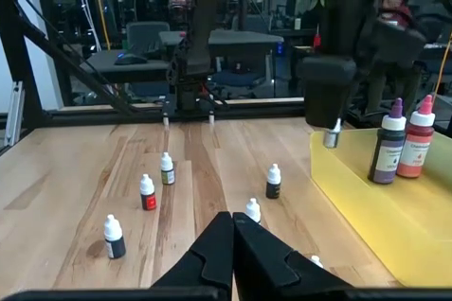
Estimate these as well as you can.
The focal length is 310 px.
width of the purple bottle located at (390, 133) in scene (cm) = 3.5
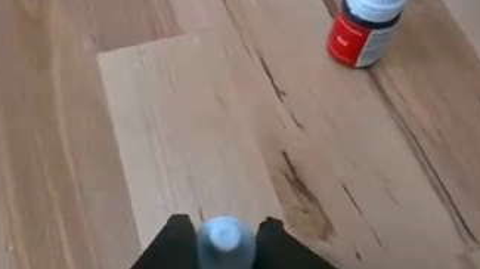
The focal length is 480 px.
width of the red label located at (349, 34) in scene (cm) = 1.2
